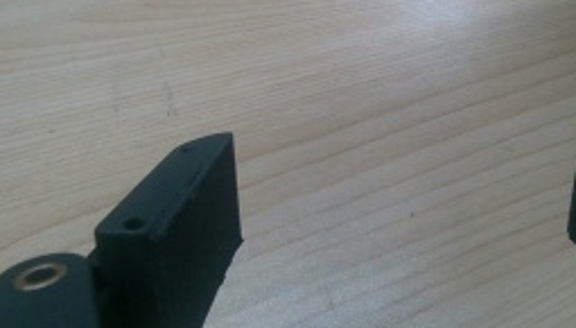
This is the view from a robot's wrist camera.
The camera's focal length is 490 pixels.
What's the range from the camera to the surface at (362, 148) (cm)? Leave out the unit.
18.6
Can you tell me whether the surface at (394, 46) or the surface at (421, 213) is closer to the camera?
surface at (421, 213)
What is the distance between the camera and the surface at (274, 7) (cm)? Leave out the unit.
23.3
Please report the distance between the lens and the surface at (227, 193). I need it in cm. Leave out the unit.
9.7
From where this photo was taken, how far away is the surface at (39, 48) (cm)? Leave out the unit.
22.8
From the camera, how far is the surface at (425, 48) (cm)? Leave out the unit.
21.1
